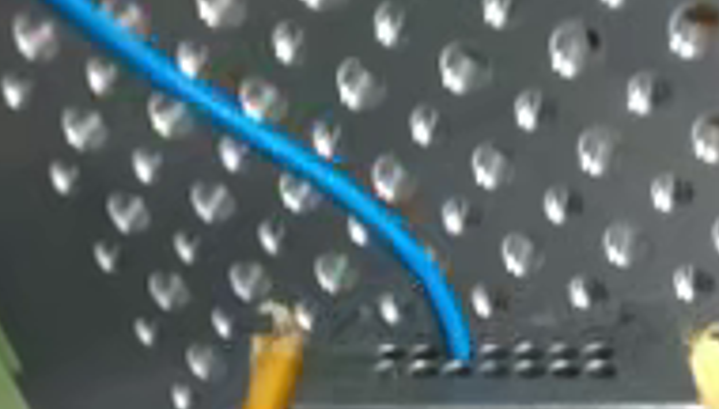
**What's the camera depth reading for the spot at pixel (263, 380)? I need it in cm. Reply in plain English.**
Looks like 12.7 cm.

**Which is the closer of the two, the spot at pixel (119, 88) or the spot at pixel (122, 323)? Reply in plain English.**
Going with the spot at pixel (119, 88).

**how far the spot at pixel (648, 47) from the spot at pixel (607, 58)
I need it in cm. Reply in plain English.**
Close to 0.7 cm.

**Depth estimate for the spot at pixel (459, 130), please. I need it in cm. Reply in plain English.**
Estimated at 20.3 cm.

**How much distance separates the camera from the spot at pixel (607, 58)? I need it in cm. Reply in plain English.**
About 18.6 cm.

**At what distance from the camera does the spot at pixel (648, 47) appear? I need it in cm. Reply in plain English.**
18.3 cm from the camera.

